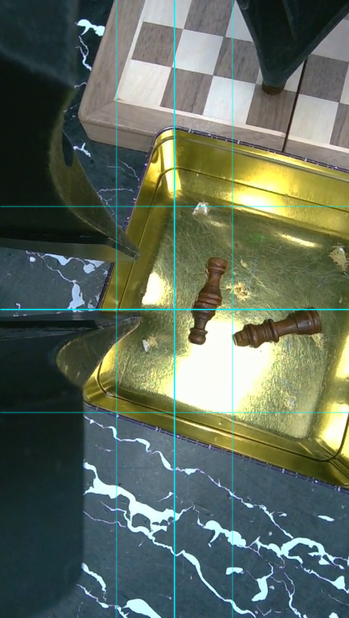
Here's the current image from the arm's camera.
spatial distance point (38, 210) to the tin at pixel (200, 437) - 0.16 meters
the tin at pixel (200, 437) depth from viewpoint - 0.20 meters
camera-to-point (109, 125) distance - 0.24 meters
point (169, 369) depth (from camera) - 0.24 meters
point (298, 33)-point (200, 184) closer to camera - Point (298, 33)
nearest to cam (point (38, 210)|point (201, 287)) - Point (38, 210)
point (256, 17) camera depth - 0.18 meters
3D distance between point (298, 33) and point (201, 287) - 0.15 meters
